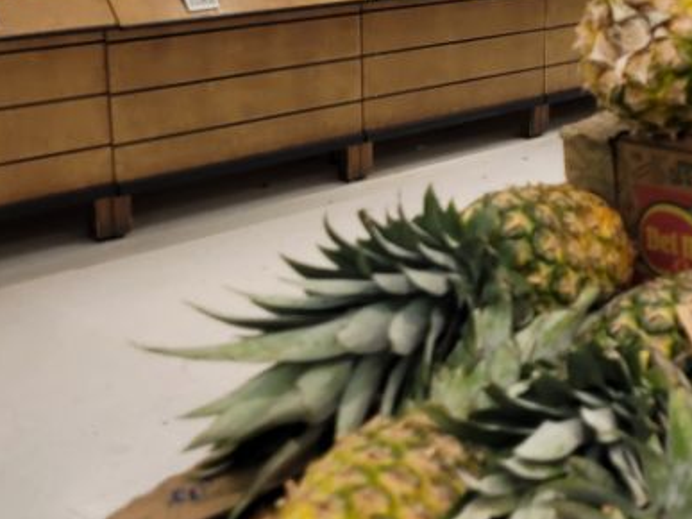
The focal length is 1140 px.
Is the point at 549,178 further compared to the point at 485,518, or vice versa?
the point at 549,178

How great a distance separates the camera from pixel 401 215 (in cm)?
148

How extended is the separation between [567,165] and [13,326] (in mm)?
2570

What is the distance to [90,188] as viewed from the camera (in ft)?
15.6

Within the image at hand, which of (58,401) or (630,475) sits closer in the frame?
(630,475)

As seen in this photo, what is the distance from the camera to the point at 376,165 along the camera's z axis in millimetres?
5871

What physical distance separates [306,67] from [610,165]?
367cm

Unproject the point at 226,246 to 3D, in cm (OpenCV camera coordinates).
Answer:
(-48, -6, 471)

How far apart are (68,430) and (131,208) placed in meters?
1.99

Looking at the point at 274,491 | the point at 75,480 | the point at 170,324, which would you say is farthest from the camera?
the point at 170,324

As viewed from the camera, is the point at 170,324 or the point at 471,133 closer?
the point at 170,324

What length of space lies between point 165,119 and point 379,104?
1201 mm

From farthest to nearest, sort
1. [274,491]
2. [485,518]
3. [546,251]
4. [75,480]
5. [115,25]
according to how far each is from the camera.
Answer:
[115,25] → [75,480] → [546,251] → [274,491] → [485,518]

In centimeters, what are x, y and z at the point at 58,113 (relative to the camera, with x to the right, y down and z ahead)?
(-114, -59, 464)

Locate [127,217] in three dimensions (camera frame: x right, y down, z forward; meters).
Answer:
(-0.90, -0.18, 4.88)

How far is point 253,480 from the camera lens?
1259 millimetres

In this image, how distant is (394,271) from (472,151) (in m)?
4.81

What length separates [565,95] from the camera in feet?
21.4

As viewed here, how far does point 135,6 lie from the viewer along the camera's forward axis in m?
4.74

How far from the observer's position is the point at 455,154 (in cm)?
601

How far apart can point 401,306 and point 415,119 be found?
461 cm

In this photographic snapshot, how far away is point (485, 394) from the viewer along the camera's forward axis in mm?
1179

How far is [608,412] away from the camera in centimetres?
107
